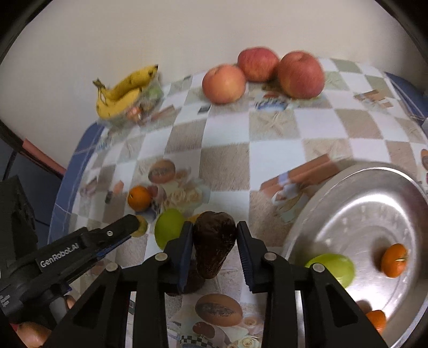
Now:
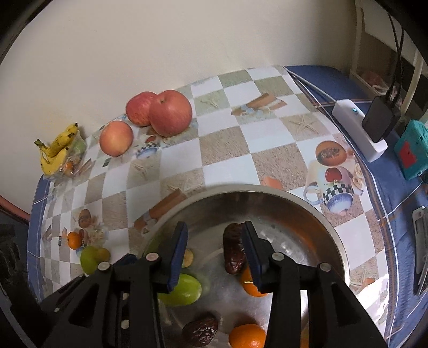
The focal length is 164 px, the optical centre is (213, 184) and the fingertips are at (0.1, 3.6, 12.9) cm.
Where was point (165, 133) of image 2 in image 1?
[297, 93]
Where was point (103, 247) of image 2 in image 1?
[196, 213]
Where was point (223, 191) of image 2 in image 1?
[382, 166]
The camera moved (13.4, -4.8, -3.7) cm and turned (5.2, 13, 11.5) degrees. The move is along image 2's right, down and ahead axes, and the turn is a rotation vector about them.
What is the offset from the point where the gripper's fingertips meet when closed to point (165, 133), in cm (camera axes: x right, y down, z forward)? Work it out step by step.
Same point in image 1: (297, 93)
Lens distortion: too large to triangulate
Estimated depth: about 26.3 cm
Right of the camera: about -8.2 cm
Down from the camera: about -8.6 cm
Offset = (right, down, depth) - fingertips = (-8.2, -8.6, 26.3) - (0.1, 3.6, 12.9) = (-8.3, -12.2, 13.4) cm
Between the fingers? no
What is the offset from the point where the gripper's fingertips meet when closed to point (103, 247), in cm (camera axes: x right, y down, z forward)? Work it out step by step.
Same point in image 1: (196, 213)
Lens distortion: too large to triangulate
Estimated depth: about 21.0 cm
Right of the camera: about -17.9 cm
Down from the camera: about 10.4 cm
Offset = (right, down, depth) - fingertips = (-17.9, 10.4, 21.0) - (0.1, 3.6, 12.9) = (-18.0, 6.8, 8.1) cm
Between the fingers? no
